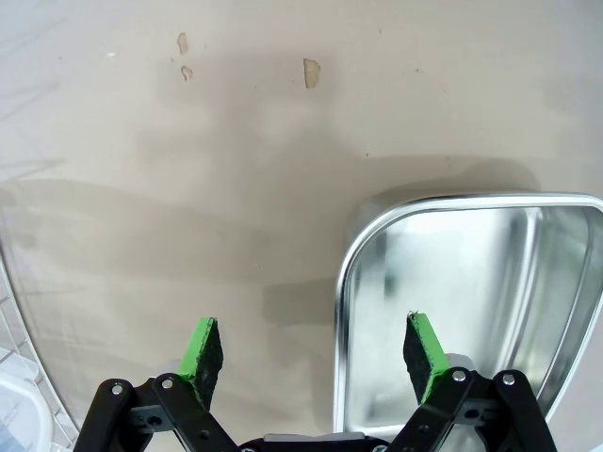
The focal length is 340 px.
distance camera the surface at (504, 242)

15.7 cm

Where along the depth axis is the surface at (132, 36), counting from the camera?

12.8 cm

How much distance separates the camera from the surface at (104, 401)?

7.9 cm

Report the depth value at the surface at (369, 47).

13.1 cm

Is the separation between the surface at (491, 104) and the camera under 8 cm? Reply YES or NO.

NO

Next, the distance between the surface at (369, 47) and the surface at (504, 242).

11.8 cm

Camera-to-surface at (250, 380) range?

18.6 cm

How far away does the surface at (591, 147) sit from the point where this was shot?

13.9 cm

